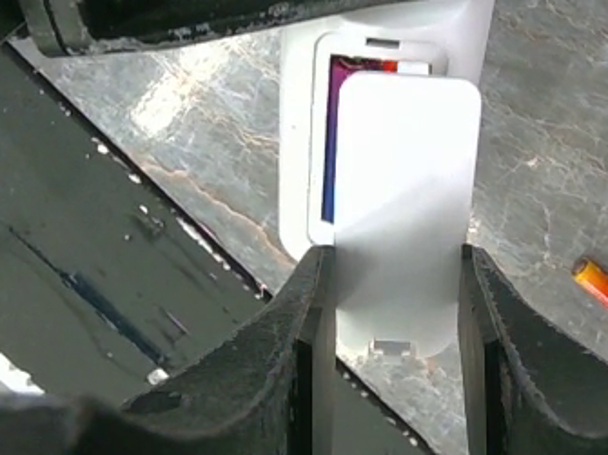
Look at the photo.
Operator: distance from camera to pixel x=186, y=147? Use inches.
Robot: 12.3 in
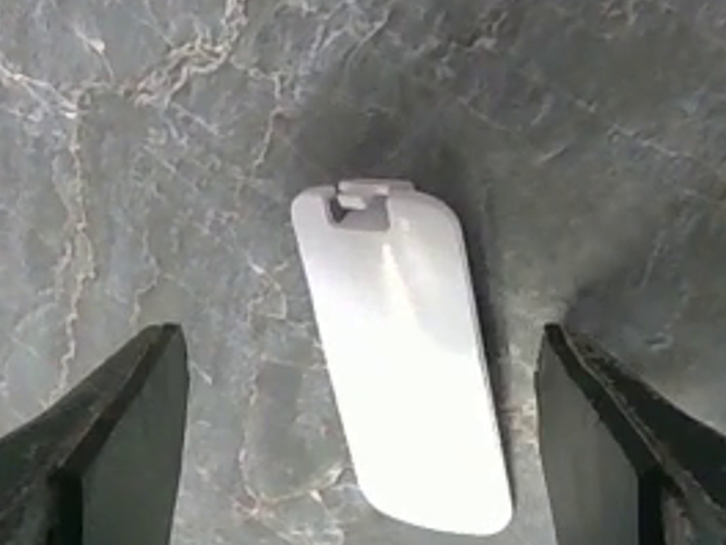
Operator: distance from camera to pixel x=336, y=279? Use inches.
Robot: 6.4 in
